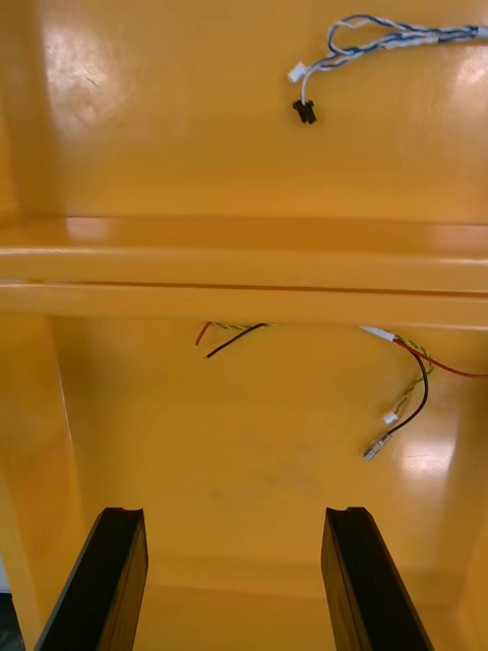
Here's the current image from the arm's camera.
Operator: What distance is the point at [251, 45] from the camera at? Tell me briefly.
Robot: 0.189 m or so.
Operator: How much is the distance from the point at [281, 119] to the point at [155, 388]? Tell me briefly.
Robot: Approximately 0.175 m.
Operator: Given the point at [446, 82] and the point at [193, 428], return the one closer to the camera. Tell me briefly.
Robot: Should be the point at [446, 82].
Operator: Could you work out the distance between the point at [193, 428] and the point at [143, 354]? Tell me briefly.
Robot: Roughly 0.063 m in a straight line.
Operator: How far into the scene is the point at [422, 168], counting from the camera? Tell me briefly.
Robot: It's 0.204 m away.
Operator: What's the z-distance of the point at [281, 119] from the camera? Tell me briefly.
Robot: Roughly 0.200 m.
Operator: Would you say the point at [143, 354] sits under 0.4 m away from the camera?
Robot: Yep.
